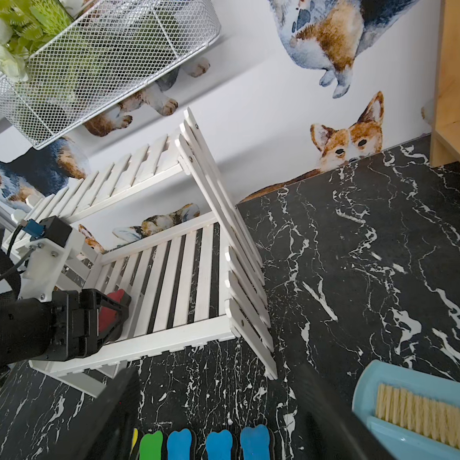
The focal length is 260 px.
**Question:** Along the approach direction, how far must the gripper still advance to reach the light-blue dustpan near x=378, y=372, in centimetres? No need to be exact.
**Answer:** 14

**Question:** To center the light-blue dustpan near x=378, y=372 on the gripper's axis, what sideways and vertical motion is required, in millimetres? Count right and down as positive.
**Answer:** (+190, +187)

